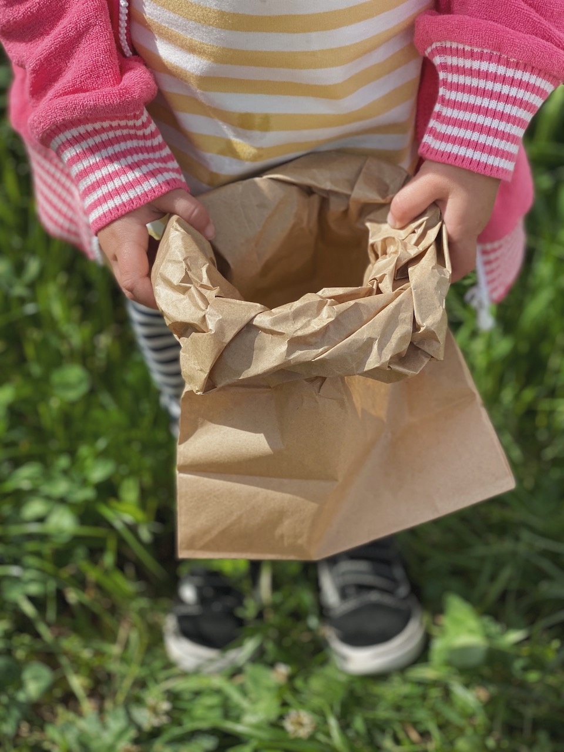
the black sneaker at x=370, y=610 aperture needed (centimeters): 6.8
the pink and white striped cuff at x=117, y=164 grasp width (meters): 0.070
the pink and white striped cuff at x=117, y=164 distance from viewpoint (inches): 21.8
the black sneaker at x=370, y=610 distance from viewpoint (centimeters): 76.9
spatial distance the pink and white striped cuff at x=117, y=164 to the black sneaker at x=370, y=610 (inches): 15.0
